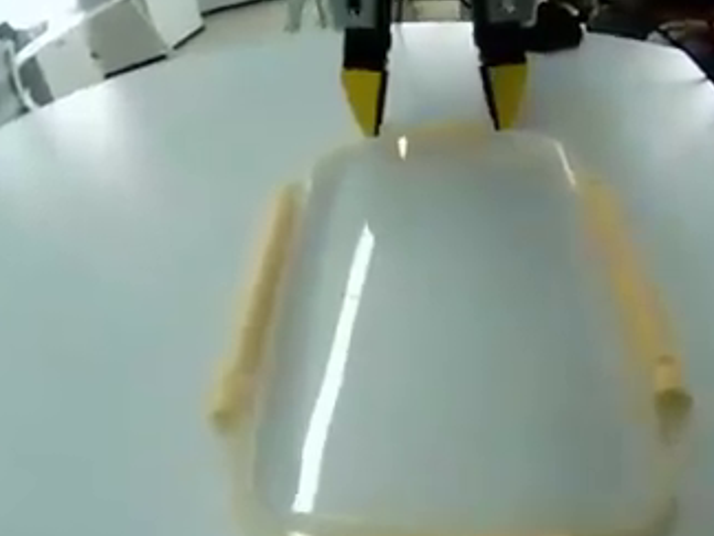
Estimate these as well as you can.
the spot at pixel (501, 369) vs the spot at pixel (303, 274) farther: the spot at pixel (303, 274)
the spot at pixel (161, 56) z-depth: 3374 millimetres
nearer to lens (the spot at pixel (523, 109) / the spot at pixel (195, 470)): the spot at pixel (195, 470)
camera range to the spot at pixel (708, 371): 132 millimetres
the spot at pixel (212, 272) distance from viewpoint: 213 millimetres
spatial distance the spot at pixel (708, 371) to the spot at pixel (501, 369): 81 millimetres
